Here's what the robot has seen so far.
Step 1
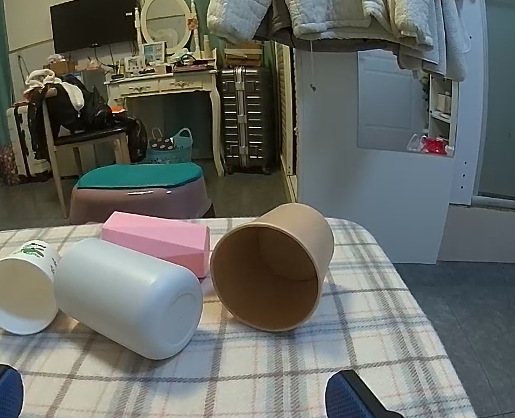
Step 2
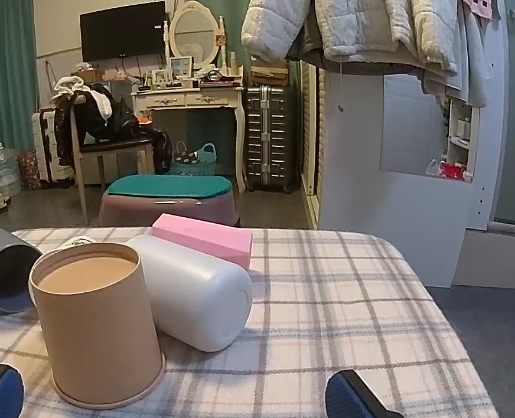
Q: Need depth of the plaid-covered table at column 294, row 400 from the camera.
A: 21.7 centimeters
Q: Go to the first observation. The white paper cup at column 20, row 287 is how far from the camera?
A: 24.4 centimeters
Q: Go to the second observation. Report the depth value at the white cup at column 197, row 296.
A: 23.4 centimeters
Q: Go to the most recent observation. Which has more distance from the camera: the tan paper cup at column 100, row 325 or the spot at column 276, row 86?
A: the spot at column 276, row 86
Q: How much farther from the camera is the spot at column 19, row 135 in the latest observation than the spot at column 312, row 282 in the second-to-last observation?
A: 263.1 centimeters
